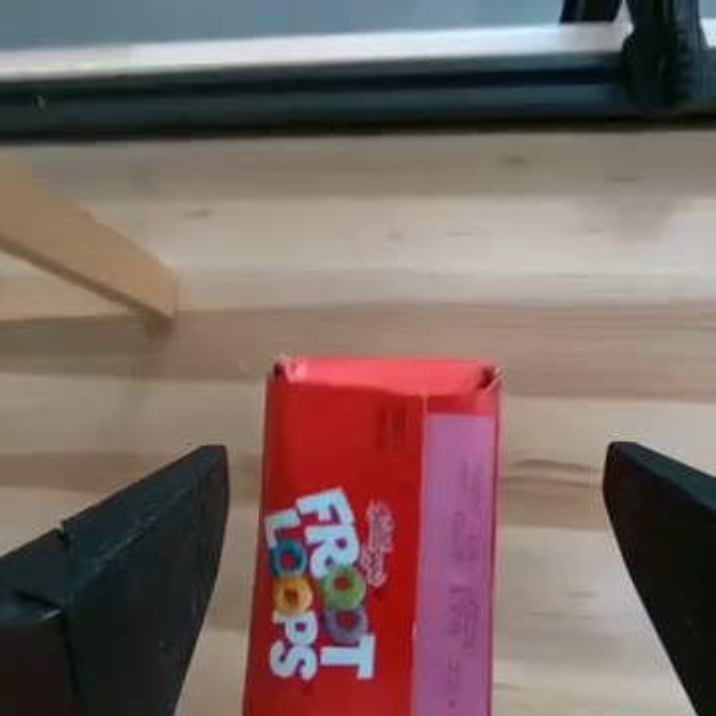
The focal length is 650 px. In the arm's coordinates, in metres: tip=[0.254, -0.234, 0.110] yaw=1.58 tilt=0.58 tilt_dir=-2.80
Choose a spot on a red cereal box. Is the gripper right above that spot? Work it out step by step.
Red cereal box: at (370, 633)
Spot straight below the gripper: (425, 468)
Error right in the image ~ -0.008 m
Error up in the image ~ -0.025 m
Image right, in the arm's axes = (cos(yaw), sin(yaw)) = (cos(1.58), sin(1.58)) = (-0.009, 1.000)
Image up, in the arm's axes = (-sin(yaw), cos(yaw)) = (-1.000, -0.009)
Move = error right * image right + error up * image up = -0.008 * (-0.009, 1.000) + (-0.025) * (-1.000, -0.009) = (0.025, -0.008) m
Target = tip + move = (0.254, -0.234) + (0.025, -0.008) = (0.279, -0.242) m
Length of the move = sqrt(0.025**2 + (-0.008)**2) = 0.026 m
Lined up (within 0.02 m)? 0.026 >= 0.02, so no
